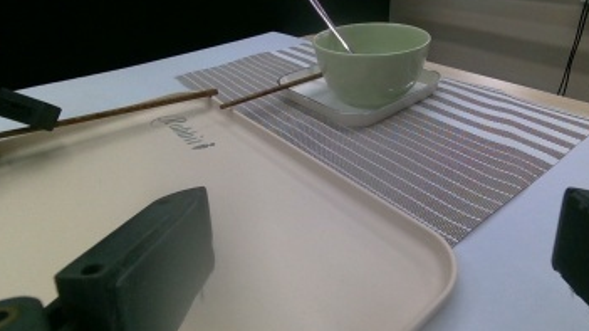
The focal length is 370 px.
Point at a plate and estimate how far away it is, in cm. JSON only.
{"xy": [319, 105], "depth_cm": 36.7}
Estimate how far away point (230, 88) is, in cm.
45.0
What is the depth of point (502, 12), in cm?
128.9
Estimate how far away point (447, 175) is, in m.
0.284
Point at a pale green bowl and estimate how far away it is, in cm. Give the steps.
Position in the image: (371, 74)
Edge pixels: (321, 69), (423, 62)
Apparent span = √((423 - 321)² + (69 - 62)²) = 102 px
True span ≈ 9.9 cm
Distance from the camera = focal length · true span / apparent span = 370 · 9.9 / 102 = 35.9 cm
